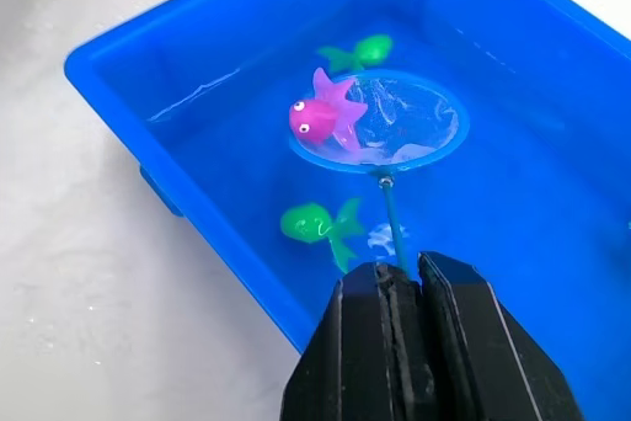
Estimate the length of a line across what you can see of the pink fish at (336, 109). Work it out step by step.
True size ≈ 2.9 cm
Endpoints: (297, 101), (363, 115)
Apparent size = √((363 − 297)² + (115 − 101)²) = 67 px
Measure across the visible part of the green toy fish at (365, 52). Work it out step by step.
True size ≈ 3.4 cm
Endpoints: (330, 61), (391, 47)
Apparent size = √((391 − 330)² + (61 − 47)²) = 63 px
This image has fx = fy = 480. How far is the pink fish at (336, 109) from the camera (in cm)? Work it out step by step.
Depth = focal length × true size ÷ apparent size = 480 × 2.9 ÷ 67 = 20.8 cm
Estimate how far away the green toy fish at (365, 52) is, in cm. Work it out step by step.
Depth = focal length × true size ÷ apparent size = 480 × 3.4 ÷ 63 = 25.9 cm
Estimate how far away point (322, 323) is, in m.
0.070
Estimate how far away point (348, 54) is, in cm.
25.7
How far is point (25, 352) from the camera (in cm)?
20.7
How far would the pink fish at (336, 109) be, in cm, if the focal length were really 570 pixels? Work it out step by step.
Depth = focal length × true size ÷ apparent size = 570 × 2.9 ÷ 67 = 24.7 cm
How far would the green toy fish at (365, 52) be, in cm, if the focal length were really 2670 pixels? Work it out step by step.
Depth = focal length × true size ÷ apparent size = 2670 × 3.4 ÷ 63 = 144.1 cm
